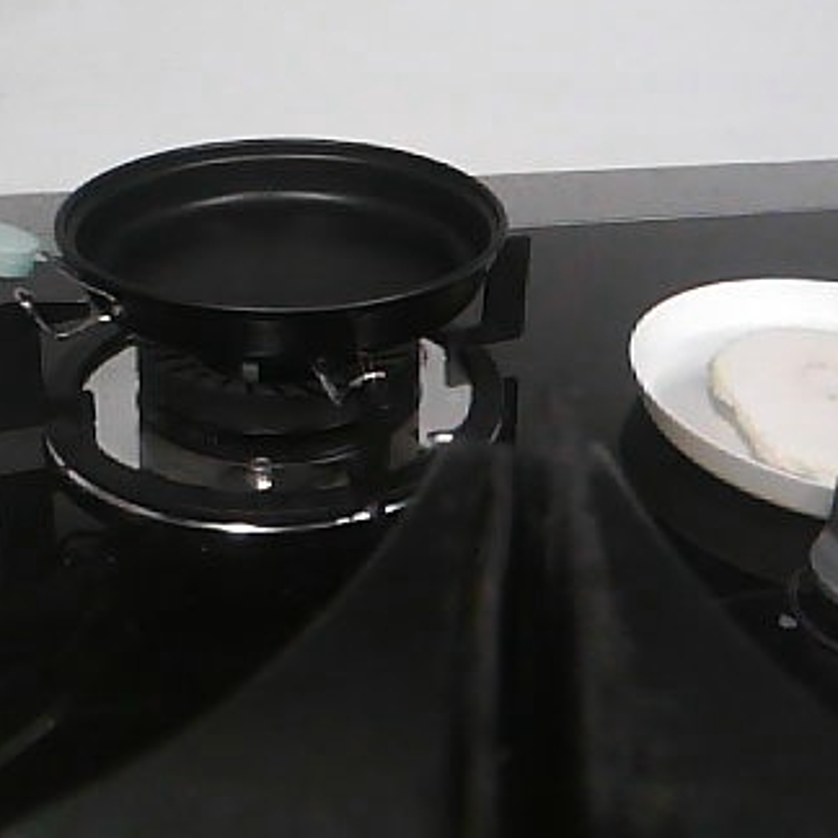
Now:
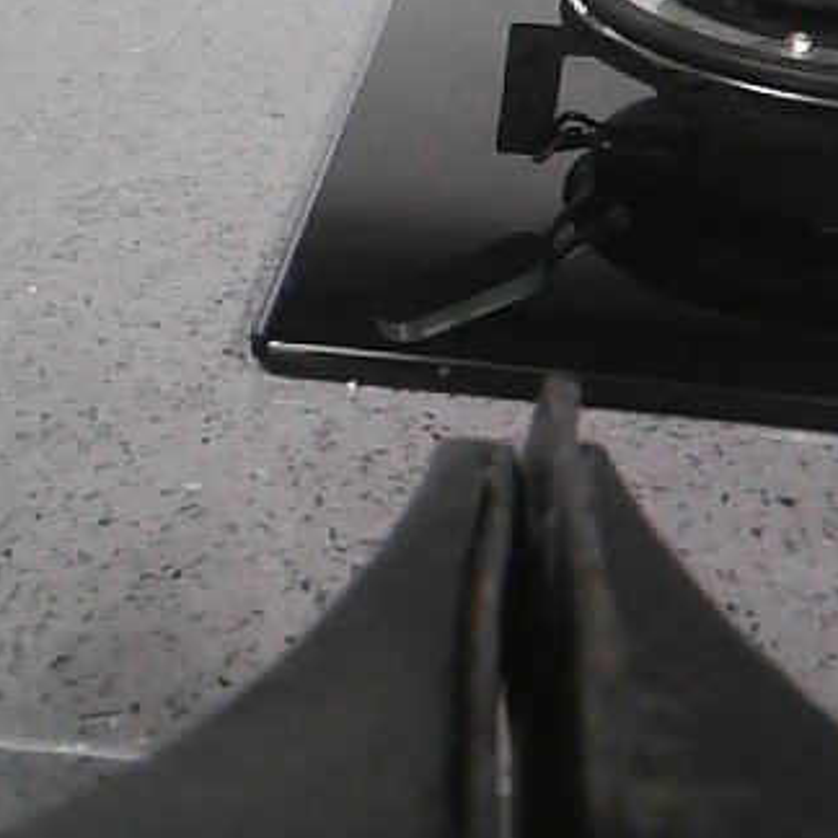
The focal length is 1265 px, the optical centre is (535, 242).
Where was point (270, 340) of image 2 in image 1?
out of view
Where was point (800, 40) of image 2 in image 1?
[261, 465]
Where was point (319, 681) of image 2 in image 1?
on the gripper
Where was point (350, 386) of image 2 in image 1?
out of view
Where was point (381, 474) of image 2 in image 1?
out of view
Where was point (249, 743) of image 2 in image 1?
on the gripper
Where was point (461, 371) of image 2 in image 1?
out of view
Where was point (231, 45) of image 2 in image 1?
out of view
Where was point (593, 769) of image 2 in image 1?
on the gripper
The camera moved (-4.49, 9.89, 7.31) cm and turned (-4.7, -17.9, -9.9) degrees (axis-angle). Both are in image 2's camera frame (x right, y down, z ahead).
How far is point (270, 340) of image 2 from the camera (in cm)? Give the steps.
Match in image 1: out of view, so can't triangulate
Depth by eye ≈ 24.7 cm
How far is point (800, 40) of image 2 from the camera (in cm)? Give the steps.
Match in image 1: (261, 465)
Lens distortion: small
Without the rotation = (261, 465) rotated by (4.7, 17.9, 9.9) degrees = (636, 340)
Shift in y = 340 − 40 = 300 px
Pixels from centre = 340 − 242 = 98 px
Depth = (focal length × move down − pixels from centre × move ahead) / shift = (1265 × 9.89 − 98 × 7.31) / 300 = (12510.85 − 716.38) / 300 = 11794.47 / 300 = 39.3 cm
